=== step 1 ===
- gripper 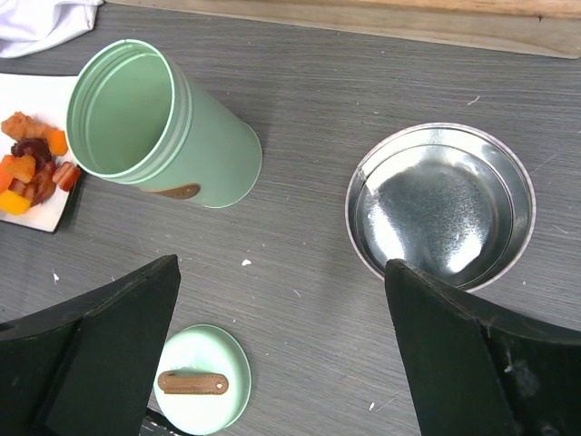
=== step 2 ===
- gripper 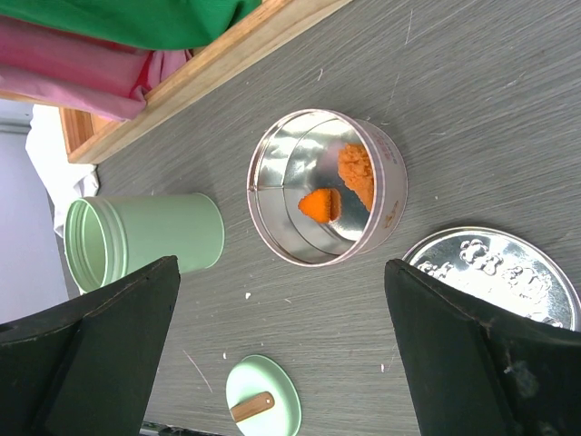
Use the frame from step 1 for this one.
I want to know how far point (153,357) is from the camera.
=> 12.1 cm.
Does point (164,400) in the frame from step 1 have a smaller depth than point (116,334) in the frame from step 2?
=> No.
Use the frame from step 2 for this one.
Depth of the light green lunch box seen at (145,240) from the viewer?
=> 38.1 cm.
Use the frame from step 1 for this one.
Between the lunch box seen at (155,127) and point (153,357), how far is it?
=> 28.2 cm.
